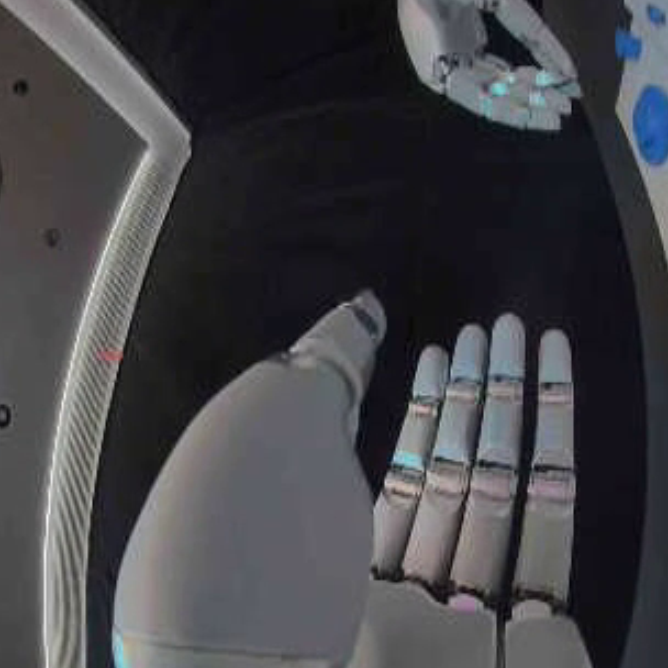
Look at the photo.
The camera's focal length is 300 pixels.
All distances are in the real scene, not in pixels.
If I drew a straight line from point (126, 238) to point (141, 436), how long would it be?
2.5 ft

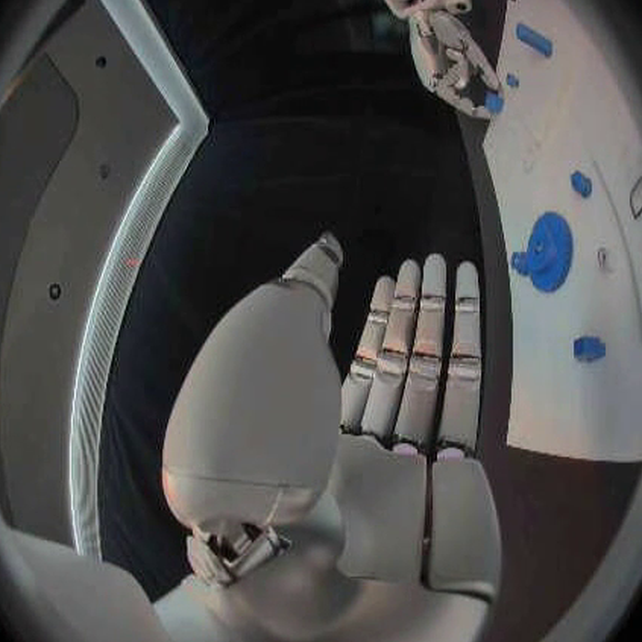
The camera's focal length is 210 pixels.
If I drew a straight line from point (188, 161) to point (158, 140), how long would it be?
0.9 ft

